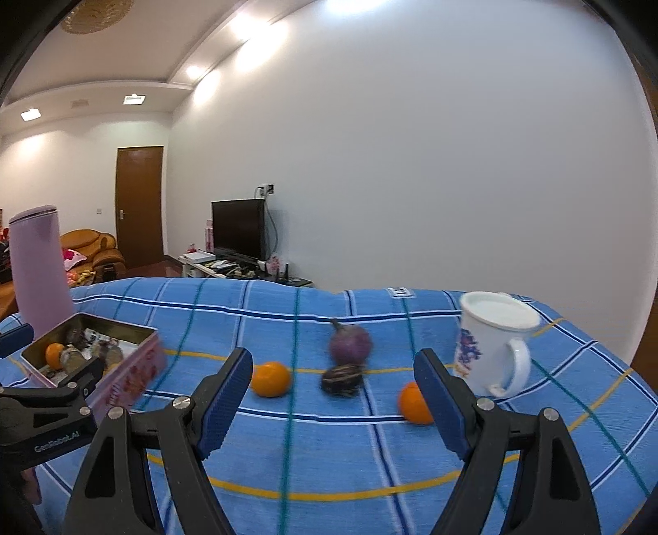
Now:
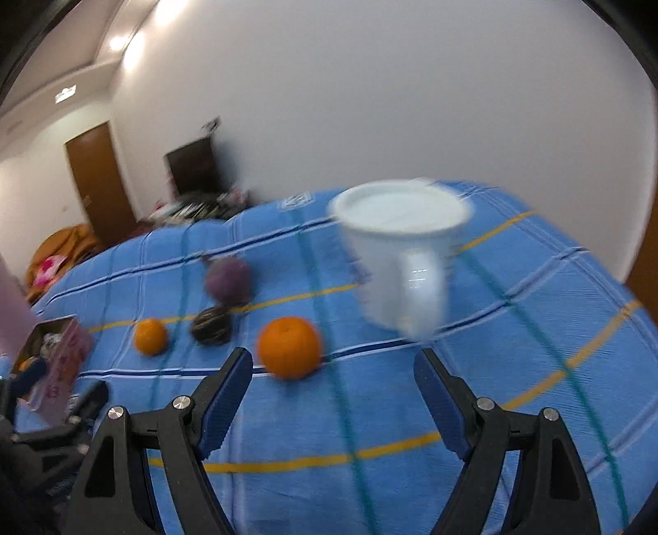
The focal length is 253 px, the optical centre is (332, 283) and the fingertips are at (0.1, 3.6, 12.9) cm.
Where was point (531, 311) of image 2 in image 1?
[566, 381]
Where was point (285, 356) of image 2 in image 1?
[418, 409]
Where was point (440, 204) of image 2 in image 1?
[525, 312]
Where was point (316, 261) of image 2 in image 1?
[416, 343]
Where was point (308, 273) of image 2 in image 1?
[412, 352]
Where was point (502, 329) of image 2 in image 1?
[549, 393]
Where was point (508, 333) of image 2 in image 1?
[553, 395]
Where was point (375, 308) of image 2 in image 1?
[471, 378]
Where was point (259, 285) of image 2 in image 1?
[371, 354]
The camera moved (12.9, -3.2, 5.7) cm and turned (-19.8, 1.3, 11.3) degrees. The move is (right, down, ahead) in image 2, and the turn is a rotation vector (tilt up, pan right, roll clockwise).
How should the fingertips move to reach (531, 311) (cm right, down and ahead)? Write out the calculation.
Same point in image 1: (566, 381)
Lens distortion: too large to triangulate
Depth by eye ≈ 15.9 cm
Right of the camera ≈ 16.3 cm
Down from the camera ≈ 2.3 cm
From the fingertips = (right, down, depth) - fingertips = (16.3, 2.3, 15.9) - (0.1, 3.6, 12.9) = (16.2, -1.3, 3.0) cm
Would the fingertips close on that exact spot? no
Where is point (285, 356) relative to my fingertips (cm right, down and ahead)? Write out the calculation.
Same point in image 1: (418, 409)
Lens distortion: too large to triangulate
Depth by eye ≈ 16.3 cm
Right of the camera ≈ -3.2 cm
Down from the camera ≈ 4.9 cm
From the fingertips = (right, down, depth) - fingertips = (-3.2, 4.9, 16.3) - (0.1, 3.6, 12.9) = (-3.3, 1.3, 3.4) cm
Would the fingertips close on that exact spot? no
